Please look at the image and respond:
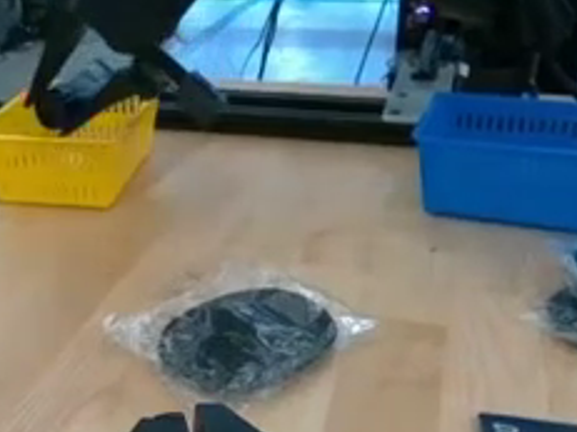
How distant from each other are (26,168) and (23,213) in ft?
0.114

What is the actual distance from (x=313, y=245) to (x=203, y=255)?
7.0cm

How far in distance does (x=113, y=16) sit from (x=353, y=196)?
0.220m

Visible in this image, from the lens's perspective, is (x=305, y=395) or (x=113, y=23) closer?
(x=305, y=395)

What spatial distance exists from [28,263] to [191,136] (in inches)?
10.41

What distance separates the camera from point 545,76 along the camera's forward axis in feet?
2.251

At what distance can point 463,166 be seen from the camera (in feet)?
1.819

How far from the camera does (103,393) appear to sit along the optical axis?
0.378 meters

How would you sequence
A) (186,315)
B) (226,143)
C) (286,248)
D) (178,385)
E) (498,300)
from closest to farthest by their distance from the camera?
(178,385) < (186,315) < (498,300) < (286,248) < (226,143)

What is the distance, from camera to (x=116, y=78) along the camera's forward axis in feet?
1.780

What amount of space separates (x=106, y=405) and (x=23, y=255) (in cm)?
17.8

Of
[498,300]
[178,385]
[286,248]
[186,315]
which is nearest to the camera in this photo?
[178,385]

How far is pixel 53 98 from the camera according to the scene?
551 millimetres

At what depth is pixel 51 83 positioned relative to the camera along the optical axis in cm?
56.0

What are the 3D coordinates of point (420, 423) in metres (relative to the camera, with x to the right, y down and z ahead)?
(0.057, 0.092, 0.371)

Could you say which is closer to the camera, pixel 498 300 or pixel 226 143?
pixel 498 300

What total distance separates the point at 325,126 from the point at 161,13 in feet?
0.817

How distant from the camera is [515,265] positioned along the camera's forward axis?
514mm

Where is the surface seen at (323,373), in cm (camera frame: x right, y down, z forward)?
(1.6, 7.7, 40.2)

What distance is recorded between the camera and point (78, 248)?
0.519 m

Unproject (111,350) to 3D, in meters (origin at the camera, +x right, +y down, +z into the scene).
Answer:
(-0.092, 0.070, 0.411)

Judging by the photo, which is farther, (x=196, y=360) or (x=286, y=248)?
(x=286, y=248)

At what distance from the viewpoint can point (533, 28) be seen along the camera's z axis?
0.662 meters
